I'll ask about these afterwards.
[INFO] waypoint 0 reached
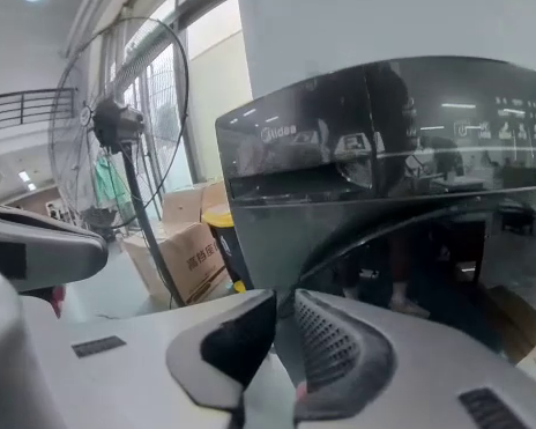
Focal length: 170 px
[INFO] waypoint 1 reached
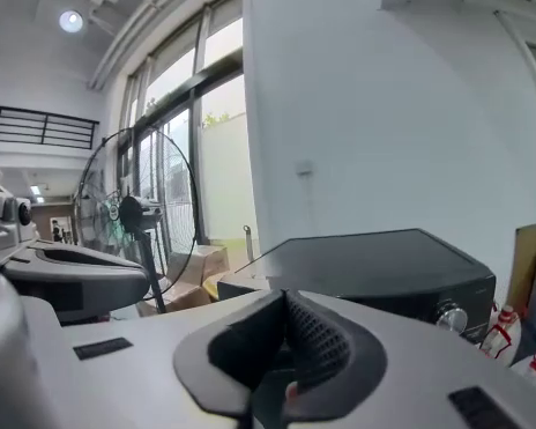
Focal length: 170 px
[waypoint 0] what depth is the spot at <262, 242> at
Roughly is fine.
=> Measured from the camera, the spot at <262, 242> is 26cm away.
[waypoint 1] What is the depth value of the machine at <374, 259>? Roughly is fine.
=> Along the camera's viewing axis, the machine at <374, 259> is 42cm out.
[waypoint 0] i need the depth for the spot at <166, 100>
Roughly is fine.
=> The spot at <166, 100> appears at a camera distance of 168cm.
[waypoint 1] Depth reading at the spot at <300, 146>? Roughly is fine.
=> The z-distance from the camera to the spot at <300, 146> is 110cm.
